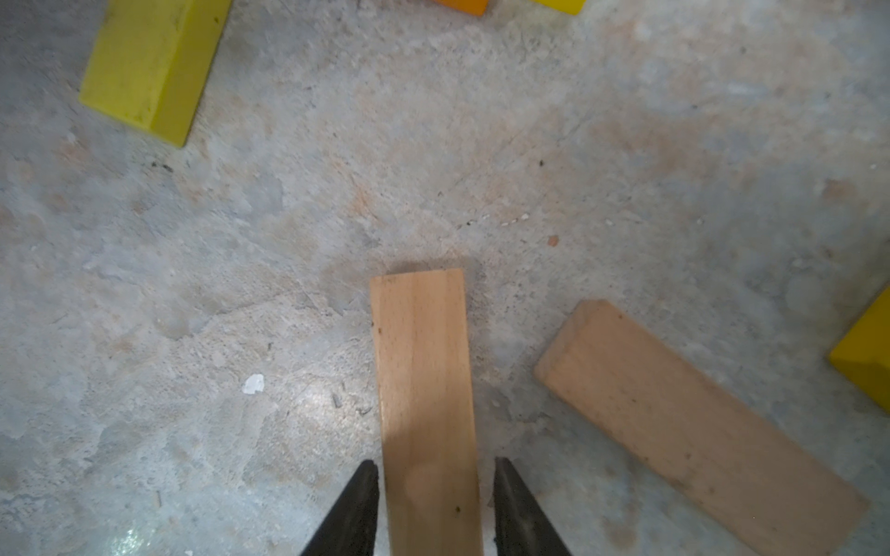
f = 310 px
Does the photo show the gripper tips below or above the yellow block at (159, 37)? below
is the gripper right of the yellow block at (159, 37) yes
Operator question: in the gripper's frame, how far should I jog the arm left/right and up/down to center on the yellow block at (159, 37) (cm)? left by 9.2, up by 11.3
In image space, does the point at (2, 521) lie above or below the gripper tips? below
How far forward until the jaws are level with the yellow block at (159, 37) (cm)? 6.6
